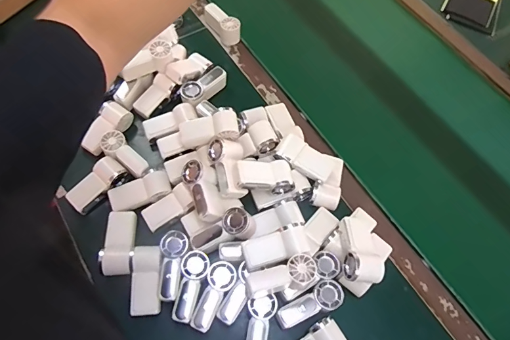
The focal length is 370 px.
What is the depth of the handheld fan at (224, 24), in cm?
76.0
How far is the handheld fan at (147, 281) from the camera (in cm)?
53.4
